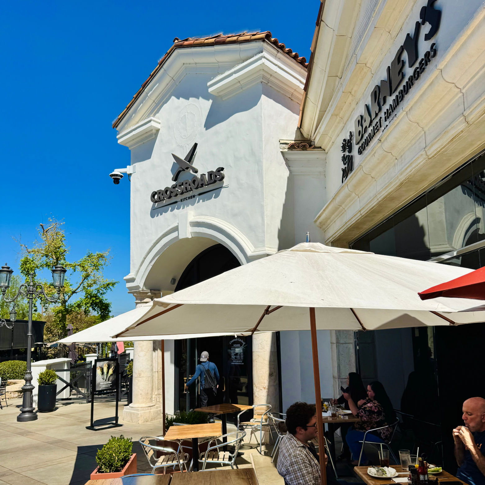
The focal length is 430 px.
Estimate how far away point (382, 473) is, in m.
4.031
